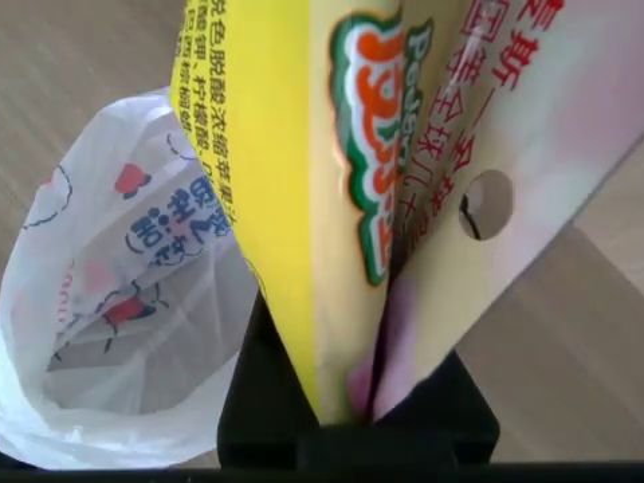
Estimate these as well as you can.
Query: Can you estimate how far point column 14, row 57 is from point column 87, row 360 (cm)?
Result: 26.6 cm
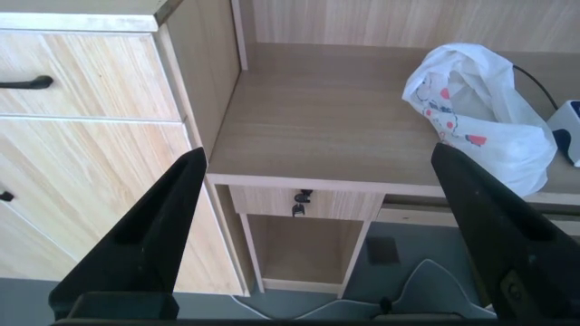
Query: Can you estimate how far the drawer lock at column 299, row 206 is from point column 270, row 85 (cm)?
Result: 27.8 cm
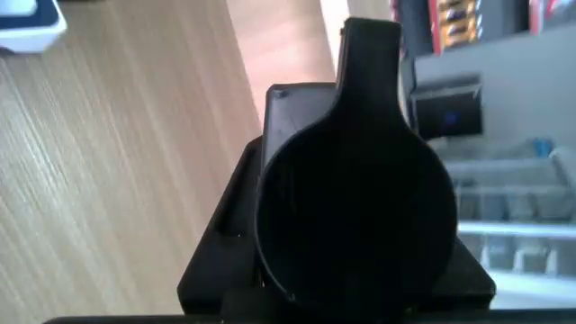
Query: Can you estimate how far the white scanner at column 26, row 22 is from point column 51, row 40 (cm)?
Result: 3.0 cm
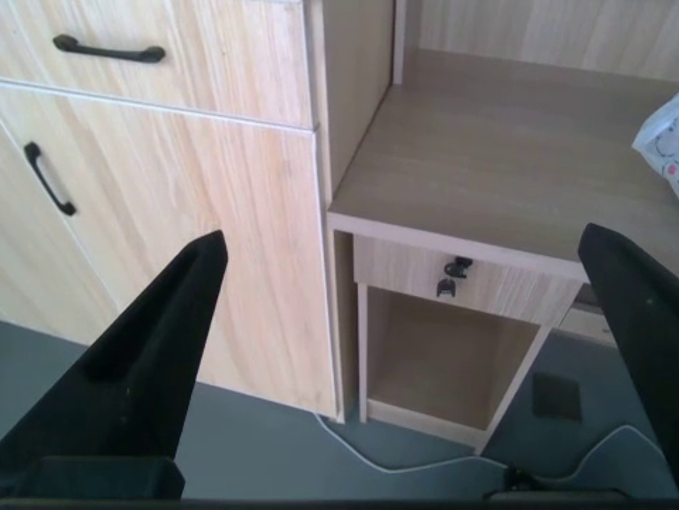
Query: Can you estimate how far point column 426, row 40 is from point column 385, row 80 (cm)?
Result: 15.8 cm
